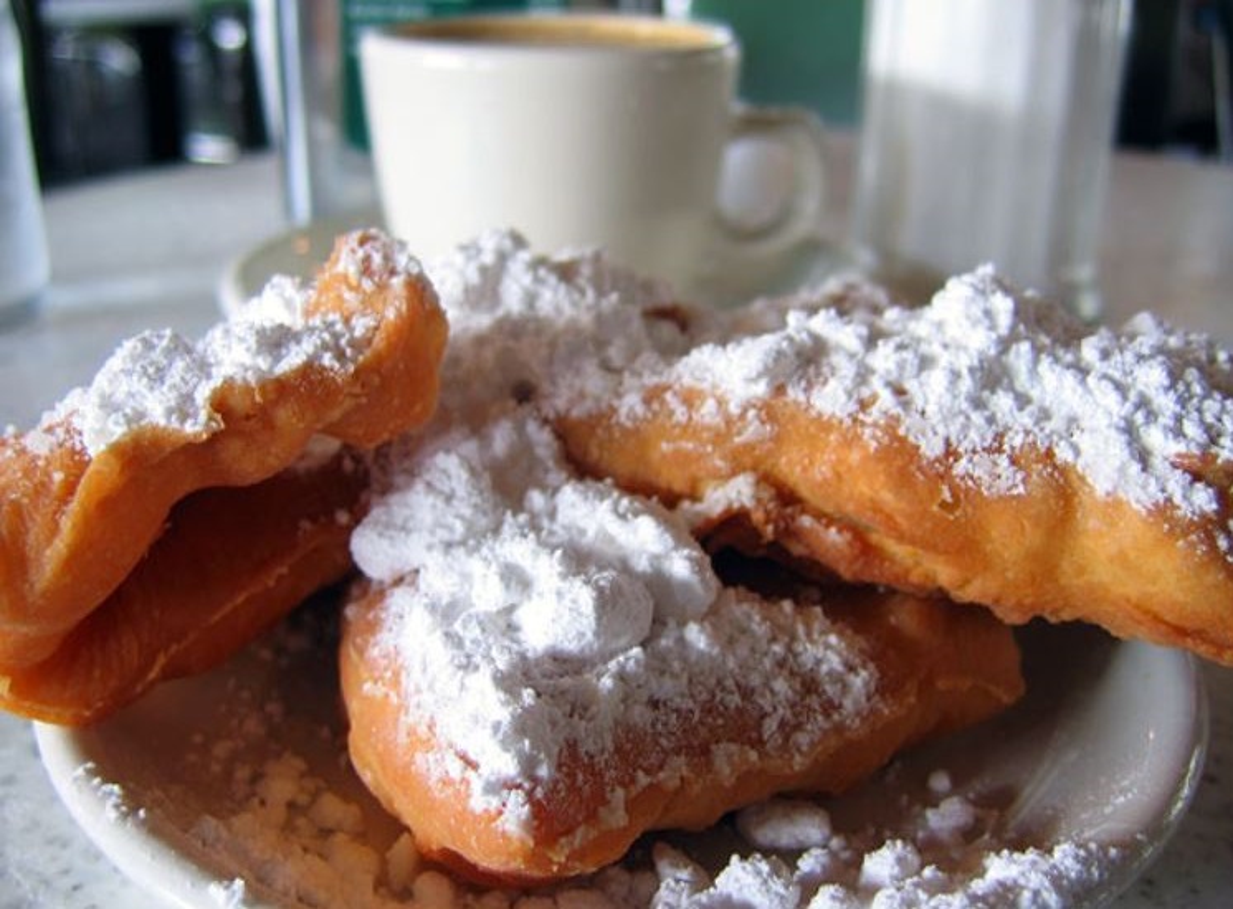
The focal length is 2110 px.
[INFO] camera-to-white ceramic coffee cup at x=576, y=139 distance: 44 centimetres.
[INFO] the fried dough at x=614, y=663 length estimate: 10 centimetres.
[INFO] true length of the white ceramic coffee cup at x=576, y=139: 10 centimetres.
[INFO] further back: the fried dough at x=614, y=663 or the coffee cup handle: The coffee cup handle.
